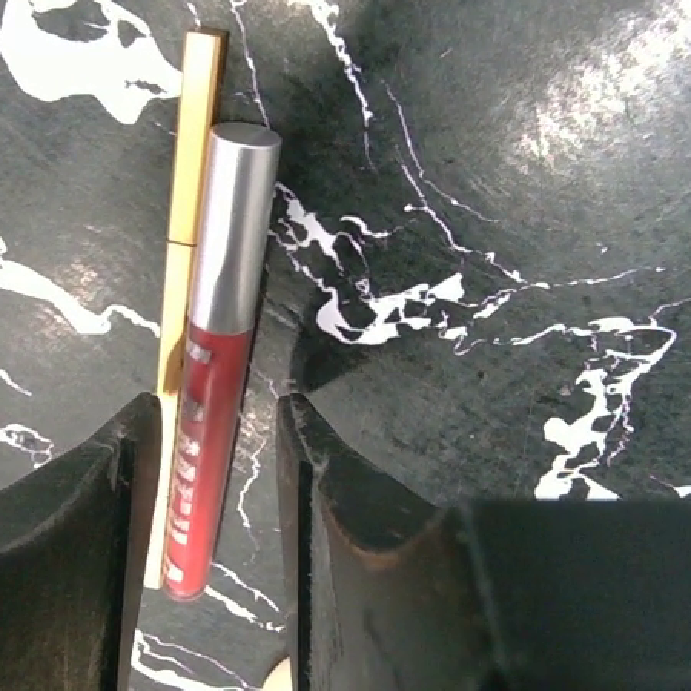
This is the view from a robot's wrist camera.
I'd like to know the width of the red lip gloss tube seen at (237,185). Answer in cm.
1.3cm
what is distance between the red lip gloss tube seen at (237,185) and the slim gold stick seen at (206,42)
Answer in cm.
2.5cm
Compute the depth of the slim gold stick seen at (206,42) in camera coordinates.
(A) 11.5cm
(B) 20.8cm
A
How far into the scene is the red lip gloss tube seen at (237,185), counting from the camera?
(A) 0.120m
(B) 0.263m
A
